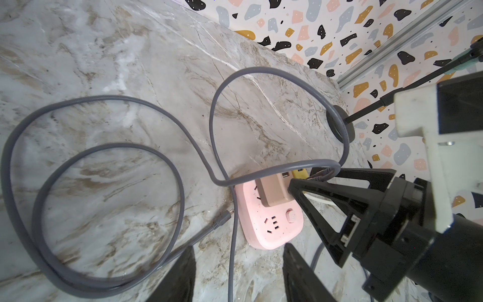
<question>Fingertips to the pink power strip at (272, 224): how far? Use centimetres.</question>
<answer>The gap is 14 centimetres.</answer>
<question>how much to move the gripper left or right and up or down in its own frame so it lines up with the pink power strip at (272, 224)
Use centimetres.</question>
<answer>It's 5 centimetres right and 9 centimetres down in the gripper's frame.</answer>
